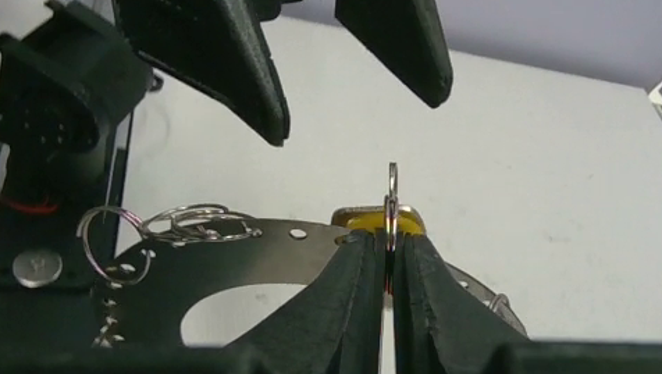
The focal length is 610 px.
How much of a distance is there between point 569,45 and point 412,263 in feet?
2.61

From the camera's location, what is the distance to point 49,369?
35 millimetres

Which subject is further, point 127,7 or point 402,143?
point 402,143

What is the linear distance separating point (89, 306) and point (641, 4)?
2.449 ft

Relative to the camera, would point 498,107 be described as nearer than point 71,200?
No

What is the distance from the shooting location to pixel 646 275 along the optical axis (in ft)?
2.06

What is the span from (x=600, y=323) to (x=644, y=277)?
105mm

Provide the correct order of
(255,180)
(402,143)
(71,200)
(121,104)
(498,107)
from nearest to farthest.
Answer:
1. (121,104)
2. (71,200)
3. (255,180)
4. (402,143)
5. (498,107)

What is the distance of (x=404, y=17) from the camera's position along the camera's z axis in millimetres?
198

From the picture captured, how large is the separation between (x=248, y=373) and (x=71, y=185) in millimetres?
467

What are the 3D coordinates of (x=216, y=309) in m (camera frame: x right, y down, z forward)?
(-0.084, 0.091, 0.466)

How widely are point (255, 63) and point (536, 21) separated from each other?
2.303 ft

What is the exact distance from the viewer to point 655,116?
2.755ft

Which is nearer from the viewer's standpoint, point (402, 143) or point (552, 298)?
point (552, 298)

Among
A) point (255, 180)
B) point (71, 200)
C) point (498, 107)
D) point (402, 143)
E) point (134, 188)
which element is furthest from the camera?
point (498, 107)

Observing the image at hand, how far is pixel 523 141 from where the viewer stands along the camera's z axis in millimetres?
708

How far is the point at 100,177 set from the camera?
486 mm

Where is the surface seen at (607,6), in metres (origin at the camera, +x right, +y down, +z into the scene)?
(0.370, -0.242, 0.765)

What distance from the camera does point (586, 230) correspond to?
645 millimetres

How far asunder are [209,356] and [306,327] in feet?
0.17

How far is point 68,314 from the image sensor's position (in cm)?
43.5

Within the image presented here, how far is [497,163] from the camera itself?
2.193 ft

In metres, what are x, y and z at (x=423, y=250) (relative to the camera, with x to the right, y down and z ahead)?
(0.020, 0.014, 0.130)
